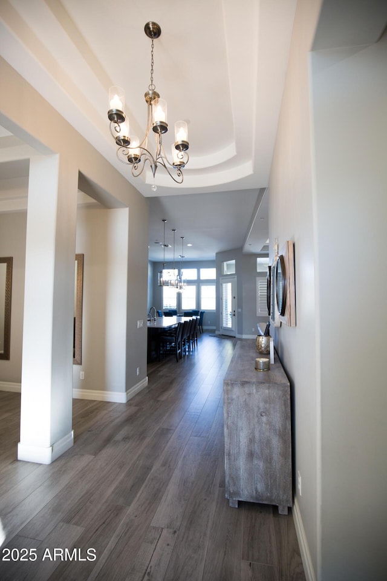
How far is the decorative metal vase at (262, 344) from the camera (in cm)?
262.3
